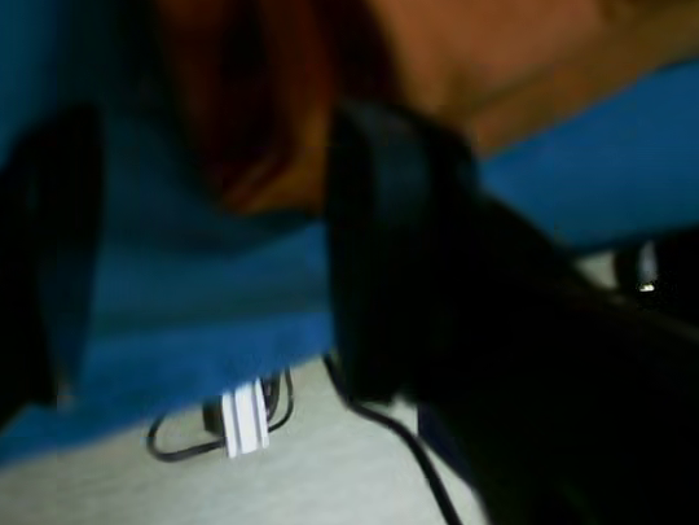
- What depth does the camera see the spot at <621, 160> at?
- approx. 20.1 cm
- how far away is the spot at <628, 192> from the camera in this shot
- approx. 20.6 cm
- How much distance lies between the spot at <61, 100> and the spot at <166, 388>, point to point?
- approx. 7.0 cm
